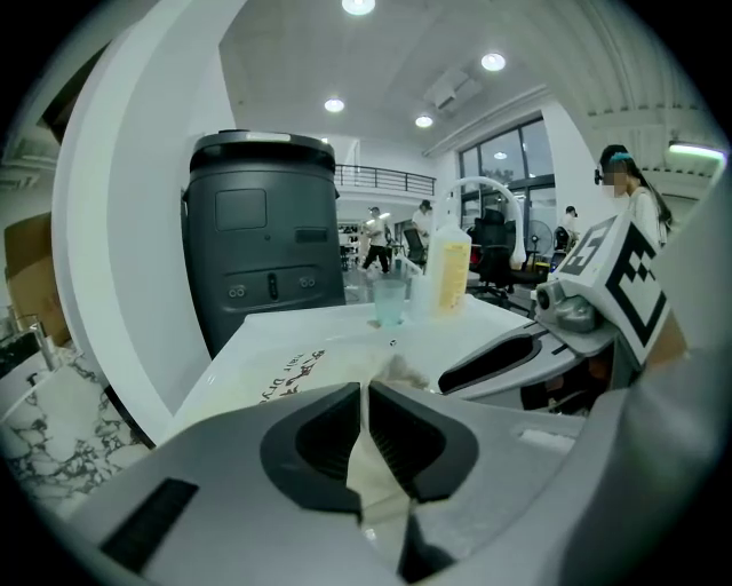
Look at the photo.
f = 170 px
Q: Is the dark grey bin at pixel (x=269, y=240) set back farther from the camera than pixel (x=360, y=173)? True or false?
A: false
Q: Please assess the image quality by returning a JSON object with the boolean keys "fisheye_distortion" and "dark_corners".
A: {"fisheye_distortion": true, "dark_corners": true}
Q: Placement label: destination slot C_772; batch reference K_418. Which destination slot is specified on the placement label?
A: The specified destination slot is C_772.
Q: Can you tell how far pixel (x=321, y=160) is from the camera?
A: Somewhere near 49 centimetres.
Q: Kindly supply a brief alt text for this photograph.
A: Gripper over a white surface in a bright indoor workspace
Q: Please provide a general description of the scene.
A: A gripper with dark finger pads is positioned over a white surface that holds a bottle with a yellow label and a bluish-green cup. A large dark grey cabinet-like object stands behind the surface, beside a white column. In the background, several people and office chairs are visible in a bright room with large windows and an upper-level railing.
